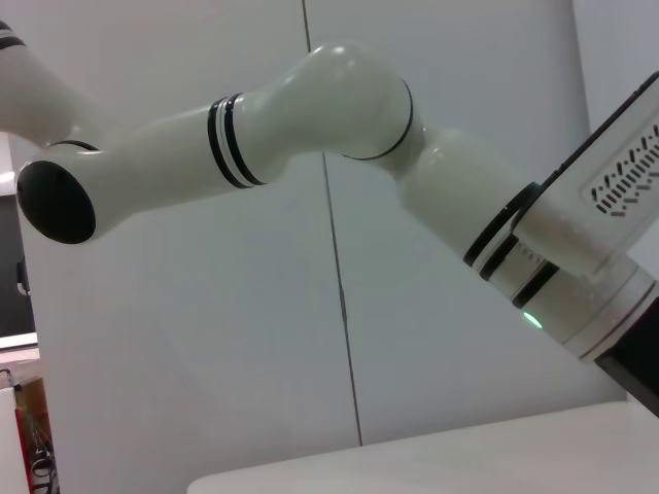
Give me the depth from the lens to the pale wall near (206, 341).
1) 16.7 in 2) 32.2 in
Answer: 2) 32.2 in
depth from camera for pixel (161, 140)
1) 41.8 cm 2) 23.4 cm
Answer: 1) 41.8 cm
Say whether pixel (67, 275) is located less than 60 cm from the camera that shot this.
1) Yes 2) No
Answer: 2) No
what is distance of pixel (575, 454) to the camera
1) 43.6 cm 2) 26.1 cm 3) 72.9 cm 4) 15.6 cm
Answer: 3) 72.9 cm
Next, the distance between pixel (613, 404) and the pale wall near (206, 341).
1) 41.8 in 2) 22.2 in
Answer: 2) 22.2 in
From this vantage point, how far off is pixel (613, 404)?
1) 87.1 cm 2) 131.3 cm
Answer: 1) 87.1 cm
